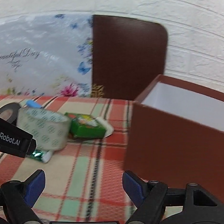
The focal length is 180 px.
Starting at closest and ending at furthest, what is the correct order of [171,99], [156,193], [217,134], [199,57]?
[156,193], [217,134], [171,99], [199,57]

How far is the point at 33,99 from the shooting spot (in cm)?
45.5

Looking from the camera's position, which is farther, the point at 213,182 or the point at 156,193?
the point at 213,182

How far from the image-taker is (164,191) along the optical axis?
0.083 meters

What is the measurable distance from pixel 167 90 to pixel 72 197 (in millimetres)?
266

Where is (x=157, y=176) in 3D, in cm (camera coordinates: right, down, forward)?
(6.2, 8.2, 21.8)

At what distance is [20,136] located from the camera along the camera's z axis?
0.329ft

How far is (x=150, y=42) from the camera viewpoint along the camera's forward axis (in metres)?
0.457

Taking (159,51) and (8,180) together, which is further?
(159,51)

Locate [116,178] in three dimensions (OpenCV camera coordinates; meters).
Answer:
(0.007, 0.089, 0.226)

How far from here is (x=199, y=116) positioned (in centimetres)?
33.4

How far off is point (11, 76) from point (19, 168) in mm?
382

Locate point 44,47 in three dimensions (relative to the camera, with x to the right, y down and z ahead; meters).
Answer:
(-0.187, -0.189, 0.460)

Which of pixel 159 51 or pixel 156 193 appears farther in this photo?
pixel 159 51

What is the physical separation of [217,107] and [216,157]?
7.13 inches

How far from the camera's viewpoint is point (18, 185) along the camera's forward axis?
7.9 centimetres

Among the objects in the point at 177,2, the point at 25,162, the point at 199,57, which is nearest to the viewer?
the point at 25,162

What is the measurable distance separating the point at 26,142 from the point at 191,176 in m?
0.189

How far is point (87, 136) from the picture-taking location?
0.294 meters

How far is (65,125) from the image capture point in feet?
0.839

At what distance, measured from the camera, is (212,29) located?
45.1 cm

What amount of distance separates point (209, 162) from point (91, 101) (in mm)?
340

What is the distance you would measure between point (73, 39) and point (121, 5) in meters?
0.168
